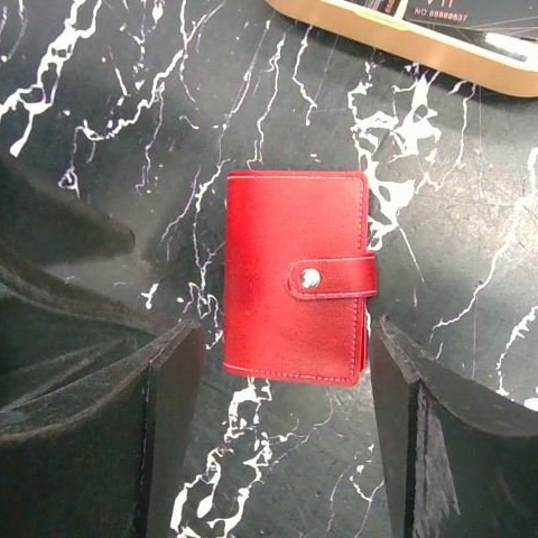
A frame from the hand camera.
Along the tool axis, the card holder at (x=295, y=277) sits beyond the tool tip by 2.7 inches.
